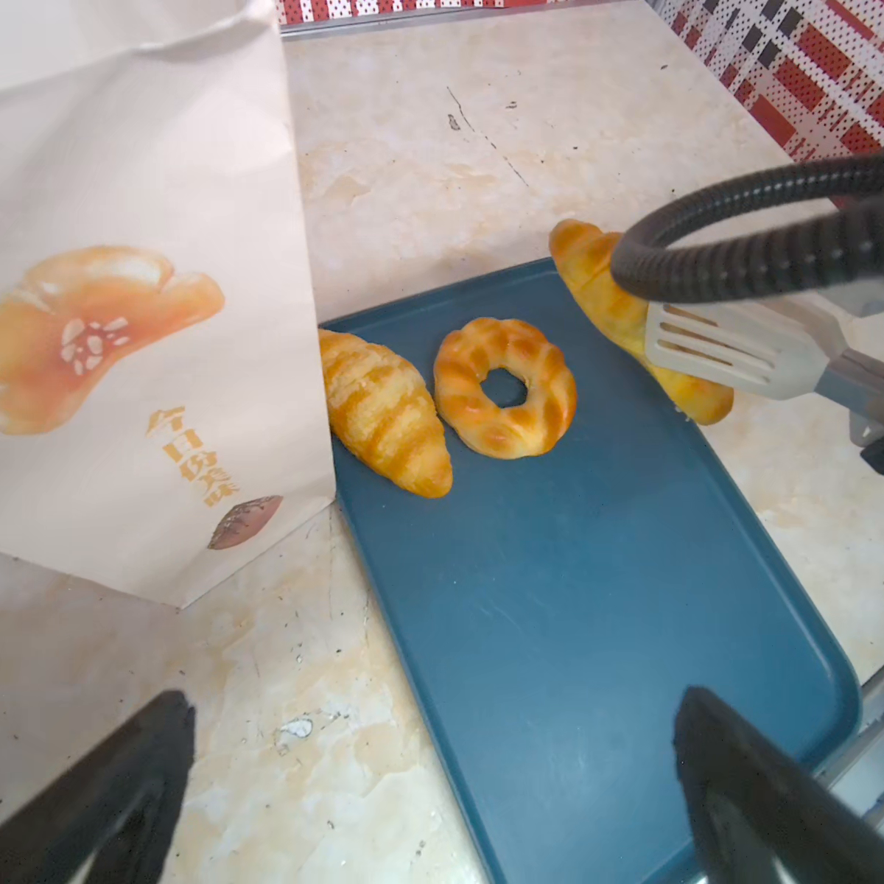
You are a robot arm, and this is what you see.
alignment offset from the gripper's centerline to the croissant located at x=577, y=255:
0.091 m right, 0.044 m up
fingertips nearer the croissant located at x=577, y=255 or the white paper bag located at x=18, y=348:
white paper bag
